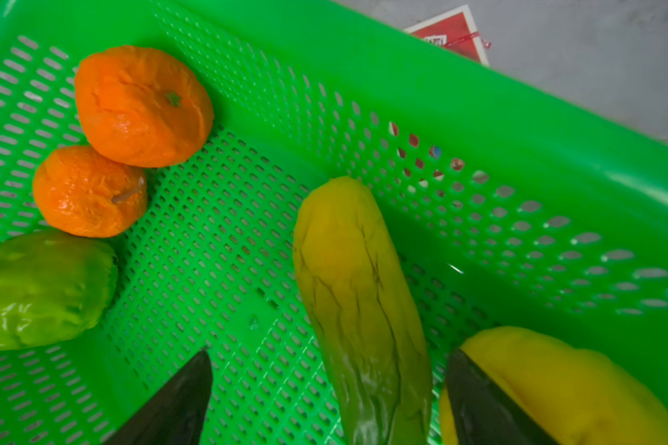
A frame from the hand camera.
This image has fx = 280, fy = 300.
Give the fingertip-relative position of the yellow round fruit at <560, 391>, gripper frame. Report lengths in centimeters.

7.5 right, then 0.2 down, then 0.8 back

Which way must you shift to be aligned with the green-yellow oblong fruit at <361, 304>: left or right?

right

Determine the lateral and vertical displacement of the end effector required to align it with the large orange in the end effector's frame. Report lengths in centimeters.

9.9 left, then 6.6 up

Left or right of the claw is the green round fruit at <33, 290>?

left

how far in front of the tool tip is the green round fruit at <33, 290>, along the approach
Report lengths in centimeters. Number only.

5.8

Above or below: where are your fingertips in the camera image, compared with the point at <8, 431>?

above

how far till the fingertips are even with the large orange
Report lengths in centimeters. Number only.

9.6

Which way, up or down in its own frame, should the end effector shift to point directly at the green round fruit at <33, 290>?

down

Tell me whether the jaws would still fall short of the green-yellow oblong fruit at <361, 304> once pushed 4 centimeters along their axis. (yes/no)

no

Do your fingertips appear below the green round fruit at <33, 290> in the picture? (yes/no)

yes

